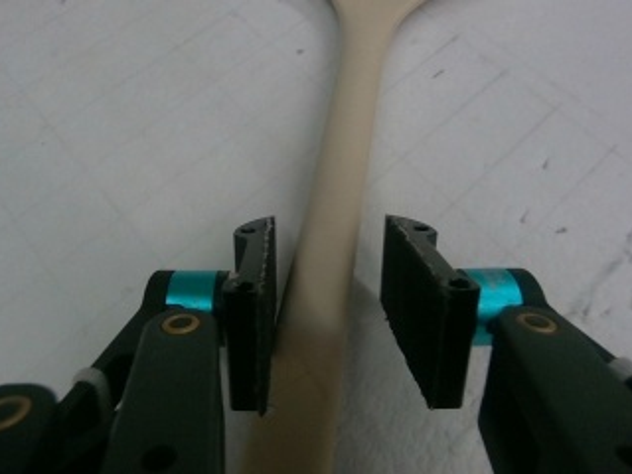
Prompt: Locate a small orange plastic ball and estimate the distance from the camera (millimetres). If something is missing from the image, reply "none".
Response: none

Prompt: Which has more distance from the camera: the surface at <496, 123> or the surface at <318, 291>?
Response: surface at <496, 123>

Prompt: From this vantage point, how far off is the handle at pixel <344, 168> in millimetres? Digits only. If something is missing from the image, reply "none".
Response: 106

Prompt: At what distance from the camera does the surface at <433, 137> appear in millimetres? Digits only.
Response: 129

